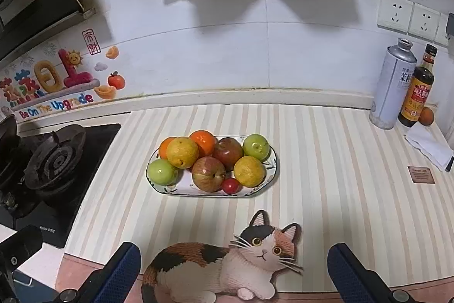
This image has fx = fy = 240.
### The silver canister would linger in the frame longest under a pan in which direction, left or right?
right

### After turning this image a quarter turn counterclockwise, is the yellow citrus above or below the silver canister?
below

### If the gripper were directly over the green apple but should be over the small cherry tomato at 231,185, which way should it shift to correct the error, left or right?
right

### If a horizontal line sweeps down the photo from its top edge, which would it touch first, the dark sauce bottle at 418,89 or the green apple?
the dark sauce bottle

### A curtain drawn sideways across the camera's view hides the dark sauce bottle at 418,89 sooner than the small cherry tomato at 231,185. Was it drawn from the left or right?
right

